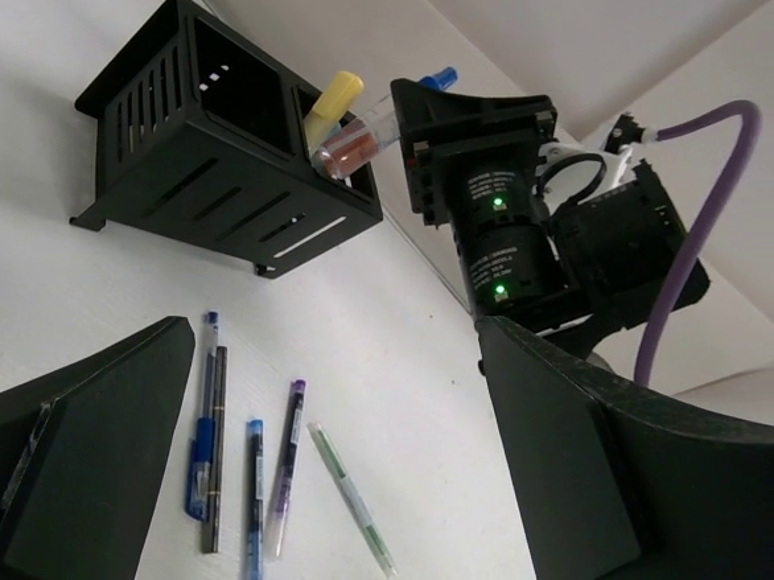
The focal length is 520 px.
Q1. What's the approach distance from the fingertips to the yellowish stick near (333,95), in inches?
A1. 10.6 in

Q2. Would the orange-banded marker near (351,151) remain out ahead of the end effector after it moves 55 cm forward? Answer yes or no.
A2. no

